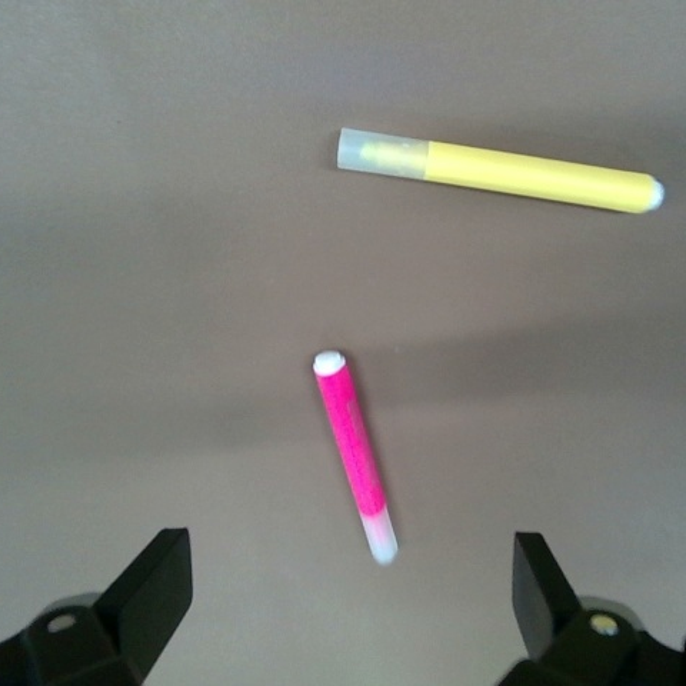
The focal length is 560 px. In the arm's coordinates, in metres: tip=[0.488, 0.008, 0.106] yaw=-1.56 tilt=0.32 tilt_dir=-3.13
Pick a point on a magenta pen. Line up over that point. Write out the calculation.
Magenta pen: pixel (332, 375)
Going straight down, the gripper lands at: (369, 369)
Error right in the image ≈ -0.017 m
Error up in the image ≈ 0.002 m
Image right, in the arm's axes = (cos(yaw), sin(yaw)) = (cos(-1.56), sin(-1.56)) = (0.011, -1.000)
Image up, in the arm's axes = (-sin(yaw), cos(yaw)) = (1.000, 0.011)
Move = error right × image right + error up × image up = -0.017 × (0.011, -1.000) + 0.002 × (1.000, 0.011) = (0.002, 0.017) m
New position = tip + move = (0.488, 0.008) + (0.002, 0.017) = (0.490, 0.025) m
Distance to move = √(0.002² + 0.017²) = 0.017 m
Lined up to begin with (within 0.02 m)? 0.017 < 0.02, so yes
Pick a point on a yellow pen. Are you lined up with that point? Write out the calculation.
Yellow pen: pixel (365, 150)
Going straight down, the gripper lands at: (369, 369)
Error right in the image ≈ 0.002 m
Error up in the image ≈ 0.101 m
Image right, in the arm's axes = (cos(yaw), sin(yaw)) = (cos(-1.56), sin(-1.56)) = (0.011, -1.000)
Image up, in the arm's axes = (-sin(yaw), cos(yaw)) = (1.000, 0.011)
Move = error right × image right + error up × image up = 0.002 × (0.011, -1.000) + 0.101 × (1.000, 0.011) = (0.101, -0.001) m
New position = tip + move = (0.488, 0.008) + (0.101, -0.001) = (0.589, 0.007) m
Distance to move = √(0.101² + (-0.001)²) = 0.101 m
Lined up (within 0.02 m)? 0.101 ≥ 0.02, so no
